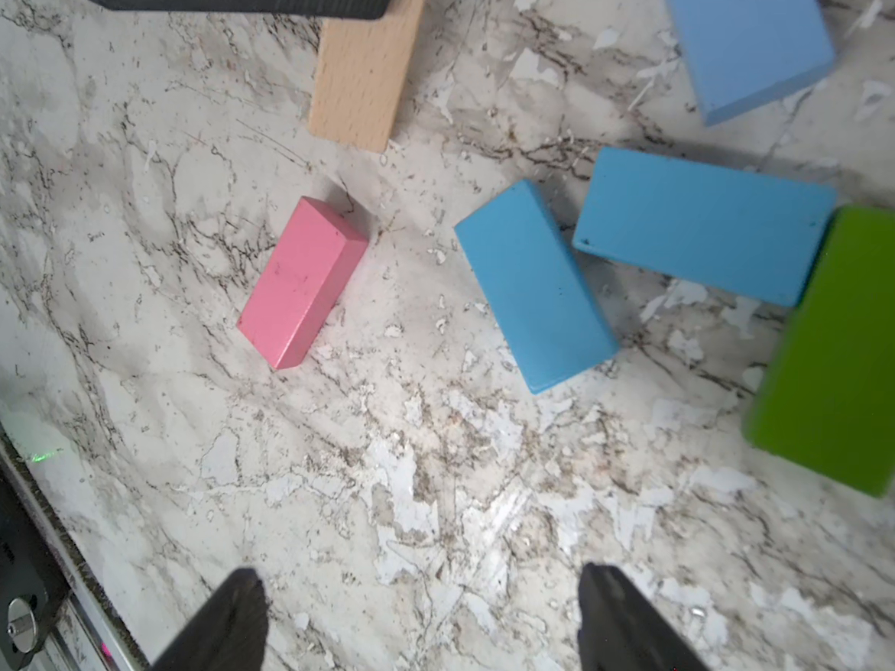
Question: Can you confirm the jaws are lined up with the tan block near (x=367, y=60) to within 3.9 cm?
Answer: no

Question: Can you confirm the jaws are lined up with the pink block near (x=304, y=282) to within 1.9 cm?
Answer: no

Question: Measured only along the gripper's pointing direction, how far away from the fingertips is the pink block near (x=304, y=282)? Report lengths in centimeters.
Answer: 12.1 cm

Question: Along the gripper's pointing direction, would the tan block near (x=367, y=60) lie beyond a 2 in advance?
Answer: yes

